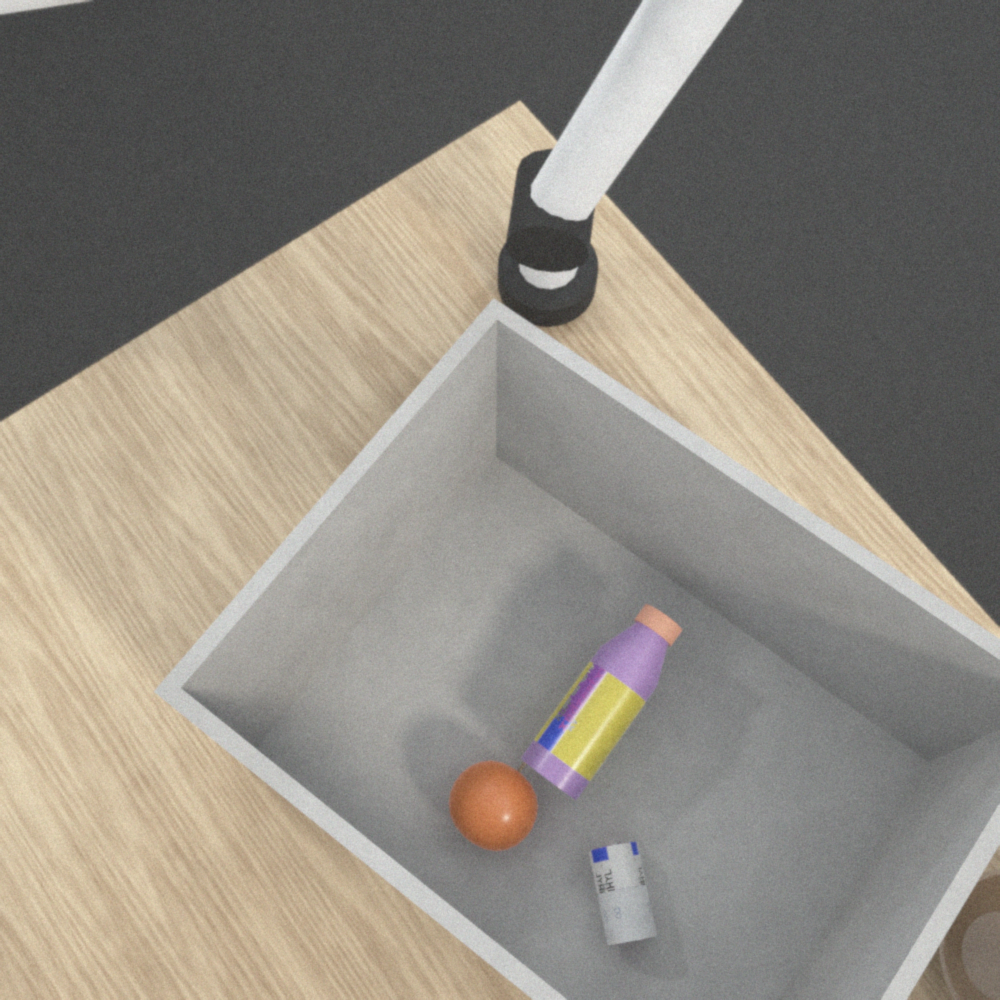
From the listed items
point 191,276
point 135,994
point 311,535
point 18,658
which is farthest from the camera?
point 191,276

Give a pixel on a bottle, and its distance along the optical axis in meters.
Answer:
(602, 703), 0.808 meters

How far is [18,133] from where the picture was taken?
7.100 ft

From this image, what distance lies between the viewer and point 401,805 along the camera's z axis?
0.858 meters

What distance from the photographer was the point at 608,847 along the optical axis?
81.8cm

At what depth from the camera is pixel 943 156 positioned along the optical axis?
84.96 inches

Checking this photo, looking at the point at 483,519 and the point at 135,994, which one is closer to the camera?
the point at 135,994

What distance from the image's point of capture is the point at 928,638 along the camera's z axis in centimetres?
71.1

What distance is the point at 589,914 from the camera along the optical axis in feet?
2.737

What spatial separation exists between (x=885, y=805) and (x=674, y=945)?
0.176 metres

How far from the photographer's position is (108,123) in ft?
7.127

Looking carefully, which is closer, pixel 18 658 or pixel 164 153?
pixel 18 658

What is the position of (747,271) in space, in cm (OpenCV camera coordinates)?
(41.3, -38.1, 207.7)

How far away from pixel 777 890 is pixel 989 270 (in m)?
1.534

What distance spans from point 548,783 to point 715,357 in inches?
14.08

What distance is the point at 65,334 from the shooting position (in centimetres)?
202.9

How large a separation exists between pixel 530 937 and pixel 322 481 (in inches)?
14.21

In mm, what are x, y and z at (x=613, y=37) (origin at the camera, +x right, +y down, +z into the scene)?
(204, -832, 2242)
